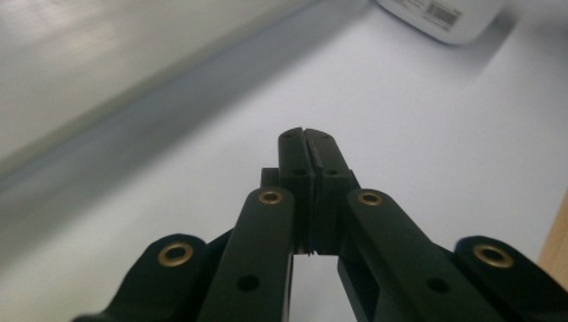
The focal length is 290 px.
How far away from the viewer does pixel (338,137) sit? Measure in metres. Leave out the unit. Answer: 0.195
depth of pixel (387,207)
Measure in metres. Leave out the unit. Answer: 0.073
How far off is pixel (310,20) from pixel (527,176)? Measure in metres. Leave out the unit. Answer: 0.204
What's the depth to pixel (527,176)? Measure in metres. Leave out the unit. Answer: 0.200
